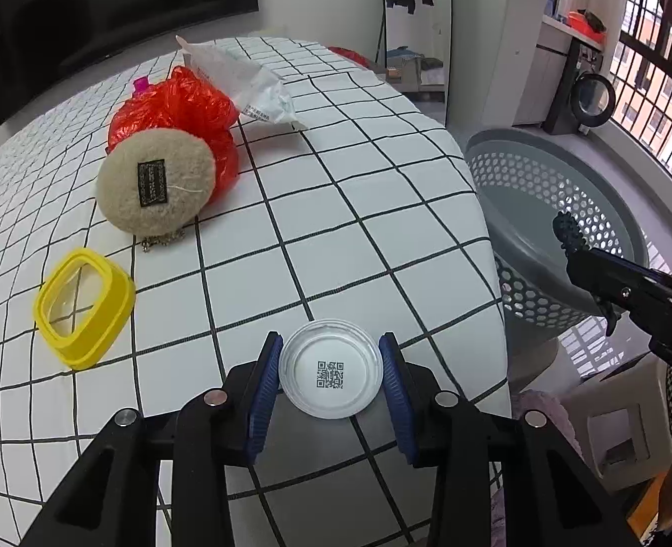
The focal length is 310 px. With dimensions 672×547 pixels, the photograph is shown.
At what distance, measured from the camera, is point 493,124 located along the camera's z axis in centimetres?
151.3

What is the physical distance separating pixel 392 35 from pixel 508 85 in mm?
726

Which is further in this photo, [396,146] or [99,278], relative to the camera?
[396,146]

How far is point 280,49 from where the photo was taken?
0.407 m

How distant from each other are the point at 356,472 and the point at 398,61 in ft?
5.518

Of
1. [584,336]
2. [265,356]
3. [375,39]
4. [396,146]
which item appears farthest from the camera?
[375,39]

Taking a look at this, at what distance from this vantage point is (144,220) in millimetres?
142

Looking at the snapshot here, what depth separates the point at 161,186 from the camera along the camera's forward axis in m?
0.140

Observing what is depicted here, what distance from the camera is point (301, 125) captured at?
0.801ft

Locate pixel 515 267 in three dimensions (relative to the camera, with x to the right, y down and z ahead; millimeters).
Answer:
(137, -3, 206)

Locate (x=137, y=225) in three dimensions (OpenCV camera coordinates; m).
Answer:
(-0.109, -0.026, 0.143)

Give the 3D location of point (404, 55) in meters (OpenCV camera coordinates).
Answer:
(0.355, -1.110, 1.260)

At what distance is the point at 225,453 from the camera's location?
0.206 feet

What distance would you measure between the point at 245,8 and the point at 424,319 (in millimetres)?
1477

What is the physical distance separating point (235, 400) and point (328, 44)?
1678mm

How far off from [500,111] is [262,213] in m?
1.867

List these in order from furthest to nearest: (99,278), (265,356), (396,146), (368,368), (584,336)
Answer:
(584,336), (396,146), (99,278), (368,368), (265,356)

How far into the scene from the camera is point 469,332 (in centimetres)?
13.8

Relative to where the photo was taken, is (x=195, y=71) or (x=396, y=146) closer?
(x=195, y=71)

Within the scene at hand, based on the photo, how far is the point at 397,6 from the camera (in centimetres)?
104.0

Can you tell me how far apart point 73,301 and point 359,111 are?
283 millimetres

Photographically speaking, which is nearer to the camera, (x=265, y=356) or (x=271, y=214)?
(x=265, y=356)

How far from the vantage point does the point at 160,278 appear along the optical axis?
155 mm
